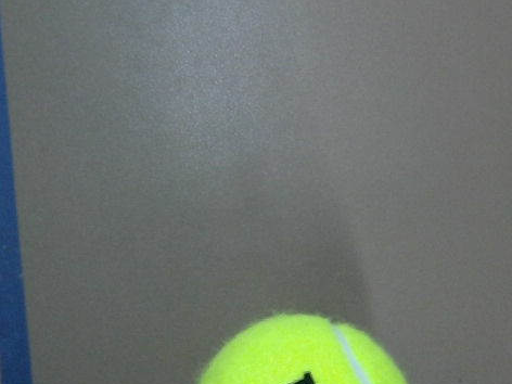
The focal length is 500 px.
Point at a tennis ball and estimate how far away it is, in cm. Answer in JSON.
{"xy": [297, 373], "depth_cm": 12.6}
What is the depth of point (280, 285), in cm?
19.9
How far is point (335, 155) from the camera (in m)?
0.21
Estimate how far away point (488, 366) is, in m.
0.20
